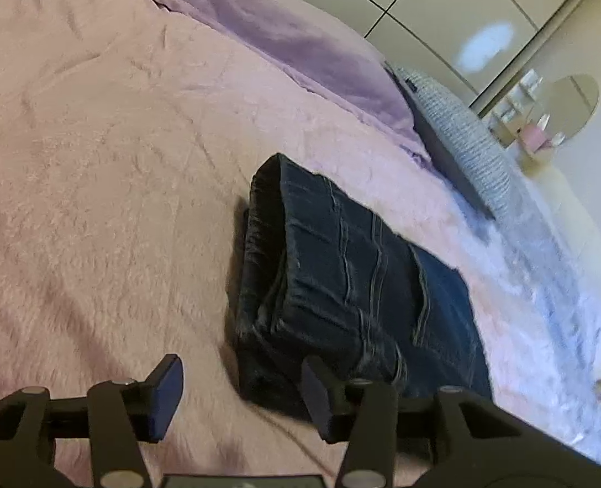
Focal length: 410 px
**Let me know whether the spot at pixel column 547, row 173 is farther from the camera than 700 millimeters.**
yes

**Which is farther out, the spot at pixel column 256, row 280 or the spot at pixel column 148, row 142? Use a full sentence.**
Of the spot at pixel column 256, row 280 and the spot at pixel column 148, row 142, the one sitting further away is the spot at pixel column 148, row 142.

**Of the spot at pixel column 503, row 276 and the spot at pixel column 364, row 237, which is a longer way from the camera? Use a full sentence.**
Comparing the spot at pixel column 364, row 237 and the spot at pixel column 503, row 276, the more distant object is the spot at pixel column 503, row 276.

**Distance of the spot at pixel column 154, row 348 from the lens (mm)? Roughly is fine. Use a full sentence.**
The spot at pixel column 154, row 348 sits 188 millimeters from the camera.

